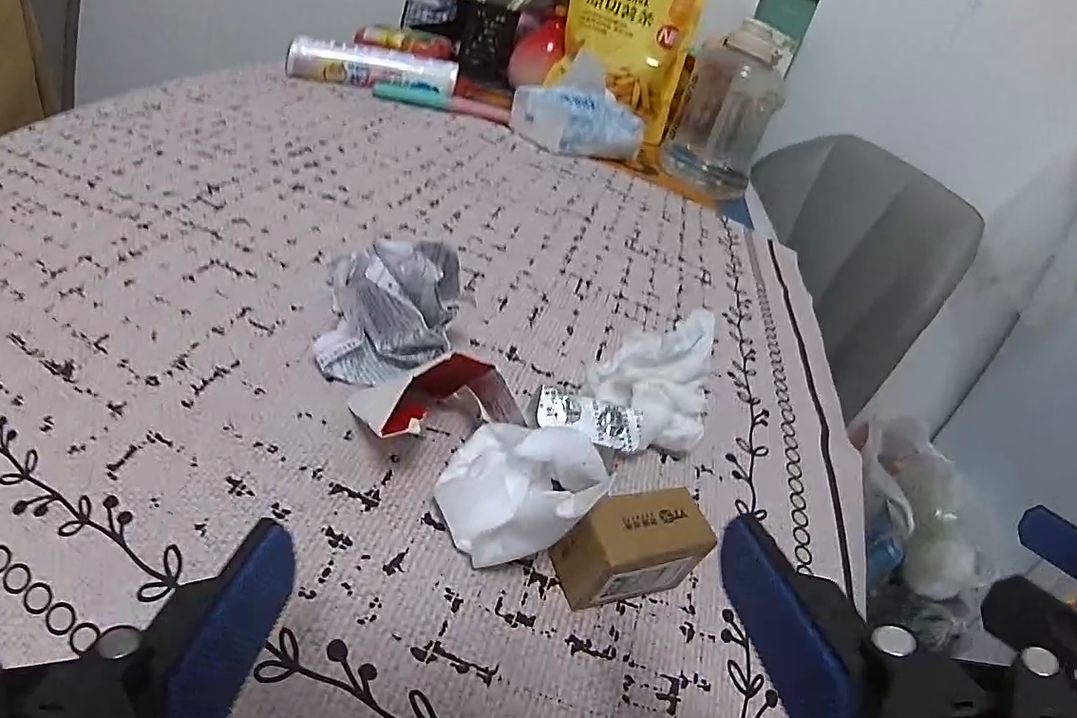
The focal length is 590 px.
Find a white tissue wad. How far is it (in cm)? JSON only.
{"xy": [501, 508], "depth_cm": 16.9}
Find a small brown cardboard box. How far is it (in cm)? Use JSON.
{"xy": [638, 542], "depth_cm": 17.2}
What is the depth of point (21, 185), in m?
0.282
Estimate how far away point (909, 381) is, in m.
1.081
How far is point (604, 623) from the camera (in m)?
0.180
